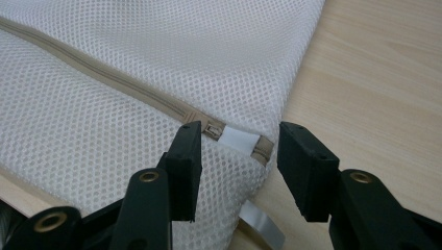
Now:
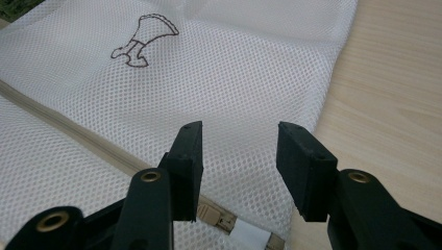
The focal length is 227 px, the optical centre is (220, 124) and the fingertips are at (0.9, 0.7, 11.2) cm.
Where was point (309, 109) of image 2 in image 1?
[300, 34]
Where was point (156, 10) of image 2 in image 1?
out of view
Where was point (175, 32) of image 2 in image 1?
out of view
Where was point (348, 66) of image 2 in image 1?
[339, 3]
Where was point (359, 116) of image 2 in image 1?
[347, 46]
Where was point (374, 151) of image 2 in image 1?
[362, 76]
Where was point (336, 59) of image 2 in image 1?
out of view
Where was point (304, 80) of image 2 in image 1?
[297, 5]
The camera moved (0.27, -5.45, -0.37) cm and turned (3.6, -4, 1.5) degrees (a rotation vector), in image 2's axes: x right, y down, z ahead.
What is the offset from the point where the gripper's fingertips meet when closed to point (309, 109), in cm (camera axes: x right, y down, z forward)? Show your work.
In image 1: (300, 34)
Lens distortion: small
Without the rotation = (300, 34) rotated by (-3.6, 4, -1.5) degrees = (314, 46)
Parallax in y = 46 - 109 = -63 px
Pixels from centre = 46 - 124 = -78 px
Depth = (focal length * move down - pixels from centre * move ahead) / parallax = (227 * (-5.45) - (-78) * (-0.37)) / (-63) = (-1237.15 - 28.86) / (-63) = -1266.01 / (-63) = 20.1 cm
Right of the camera = (x - centre x) * depth / focal length = (309 - 220) * 20.1 / 227 = 7.9 cm
Down from the camera = (y - centre y) * depth / focal length = (109 - 124) * 20.1 / 227 = -1.3 cm
Offset = (right, down, depth) - fingertips = (7.9, -1.3, 20.1) - (0.9, 0.7, 11.2) = (7.0, -2.0, 8.9) cm
If I closed now, would that point be between the fingertips? no
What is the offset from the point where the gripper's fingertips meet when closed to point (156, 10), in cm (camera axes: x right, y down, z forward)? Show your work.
In image 1: out of view, so can't triangulate
Depth ≈ 28.2 cm
Right of the camera = (x - centre x) * depth / focal length = (156 - 220) * 28.2 / 227 = -8.0 cm
Down from the camera = (y - centre y) * depth / focal length = (10 - 124) * 28.2 / 227 = -14.2 cm
Offset = (right, down, depth) - fingertips = (-8.0, -14.2, 28.2) - (0.9, 0.7, 11.2) = (-8.9, -14.9, 17.0) cm
If I closed now, would that point be between the fingertips? no
